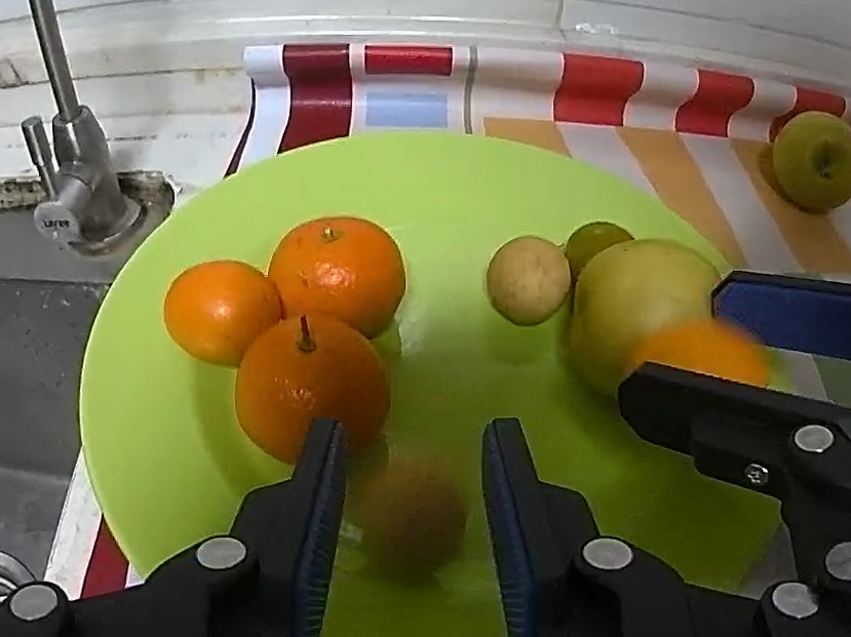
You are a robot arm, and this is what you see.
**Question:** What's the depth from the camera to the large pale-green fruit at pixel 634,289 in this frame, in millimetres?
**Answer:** ~162 mm

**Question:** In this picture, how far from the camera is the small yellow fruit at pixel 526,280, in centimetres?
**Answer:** ~19.5 cm

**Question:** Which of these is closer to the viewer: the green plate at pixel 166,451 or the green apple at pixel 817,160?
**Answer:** the green plate

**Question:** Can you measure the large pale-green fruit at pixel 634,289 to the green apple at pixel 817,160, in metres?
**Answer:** ~0.170 m

